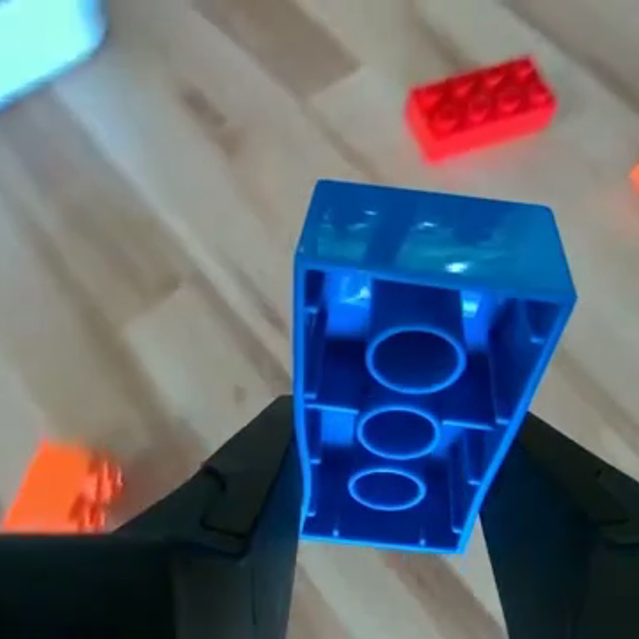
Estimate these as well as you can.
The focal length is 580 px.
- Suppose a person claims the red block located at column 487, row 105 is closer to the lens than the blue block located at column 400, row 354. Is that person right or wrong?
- wrong
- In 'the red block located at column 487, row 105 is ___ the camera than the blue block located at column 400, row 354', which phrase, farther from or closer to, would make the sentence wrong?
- closer to
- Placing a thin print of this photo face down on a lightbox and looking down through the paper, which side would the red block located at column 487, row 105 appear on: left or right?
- left
